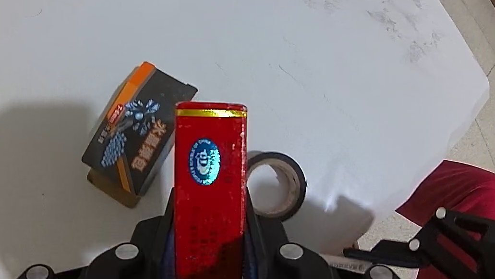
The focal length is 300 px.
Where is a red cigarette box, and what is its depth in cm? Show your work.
Pixel: (210, 207)
Edges: (173, 221), (244, 226)
Apparent size = √((244 - 173)² + (226 - 221)²) = 71 px
Physical size ≈ 2.2 cm
Depth = focal length · physical size / apparent size = 300 · 2.2 / 71 = 9.3 cm
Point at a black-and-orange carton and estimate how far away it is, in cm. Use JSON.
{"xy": [134, 139], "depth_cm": 20.1}
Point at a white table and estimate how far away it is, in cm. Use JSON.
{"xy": [259, 14], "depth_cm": 25.8}
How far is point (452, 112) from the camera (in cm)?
24.6
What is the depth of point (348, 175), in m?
0.228
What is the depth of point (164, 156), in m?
0.209
